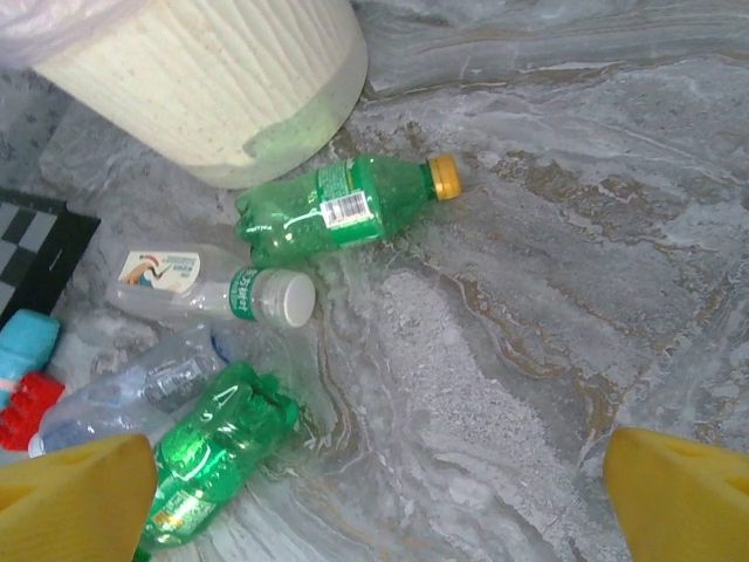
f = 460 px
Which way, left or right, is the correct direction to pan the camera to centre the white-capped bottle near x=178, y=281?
left
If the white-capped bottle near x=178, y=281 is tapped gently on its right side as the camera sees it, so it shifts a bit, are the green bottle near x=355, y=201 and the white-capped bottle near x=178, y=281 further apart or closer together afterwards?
further apart
